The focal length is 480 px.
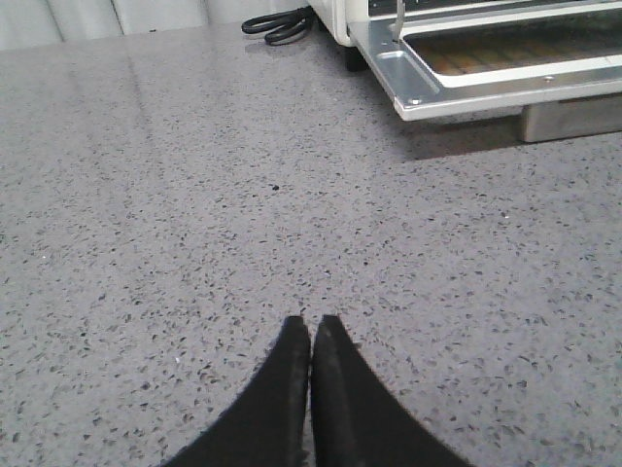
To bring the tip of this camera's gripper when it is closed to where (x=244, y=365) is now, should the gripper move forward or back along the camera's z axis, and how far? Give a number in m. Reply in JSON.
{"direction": "forward", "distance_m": 0.049}

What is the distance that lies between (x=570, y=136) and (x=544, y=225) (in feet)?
0.28

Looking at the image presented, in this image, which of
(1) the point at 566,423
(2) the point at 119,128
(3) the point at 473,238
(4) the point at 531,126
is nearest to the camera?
(1) the point at 566,423

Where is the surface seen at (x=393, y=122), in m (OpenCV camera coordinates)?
(0.053, -0.060, 0.314)

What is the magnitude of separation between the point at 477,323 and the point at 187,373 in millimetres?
103

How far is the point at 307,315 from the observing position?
18.1 cm

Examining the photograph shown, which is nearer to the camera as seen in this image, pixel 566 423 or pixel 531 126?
pixel 566 423

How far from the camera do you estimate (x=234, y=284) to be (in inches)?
7.86

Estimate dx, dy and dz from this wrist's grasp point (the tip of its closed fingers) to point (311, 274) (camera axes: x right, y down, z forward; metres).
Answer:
(0.000, -0.008, 0.083)

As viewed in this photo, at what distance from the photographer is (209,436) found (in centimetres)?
6.7

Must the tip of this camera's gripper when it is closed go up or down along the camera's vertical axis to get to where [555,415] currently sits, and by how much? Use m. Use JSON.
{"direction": "down", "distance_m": 0.026}

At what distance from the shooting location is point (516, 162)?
10.14 inches

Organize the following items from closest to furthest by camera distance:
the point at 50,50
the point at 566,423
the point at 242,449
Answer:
the point at 242,449 < the point at 566,423 < the point at 50,50

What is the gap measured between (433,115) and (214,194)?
12.4cm

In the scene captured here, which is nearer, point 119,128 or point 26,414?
point 26,414

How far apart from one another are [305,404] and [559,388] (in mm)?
106

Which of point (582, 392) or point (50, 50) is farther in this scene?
point (50, 50)

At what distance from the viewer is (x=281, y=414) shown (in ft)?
0.24

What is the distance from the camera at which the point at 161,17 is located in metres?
0.59

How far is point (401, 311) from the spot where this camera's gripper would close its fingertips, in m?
0.07

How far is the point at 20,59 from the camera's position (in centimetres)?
53.1

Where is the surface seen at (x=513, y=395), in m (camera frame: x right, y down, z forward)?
(0.061, 0.055, 0.147)

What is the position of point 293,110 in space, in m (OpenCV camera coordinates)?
(-0.013, -0.075, 0.347)

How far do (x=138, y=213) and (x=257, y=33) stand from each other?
13.35 inches

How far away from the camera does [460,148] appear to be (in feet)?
0.91

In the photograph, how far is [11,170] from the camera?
307 millimetres

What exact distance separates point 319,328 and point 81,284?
146 mm
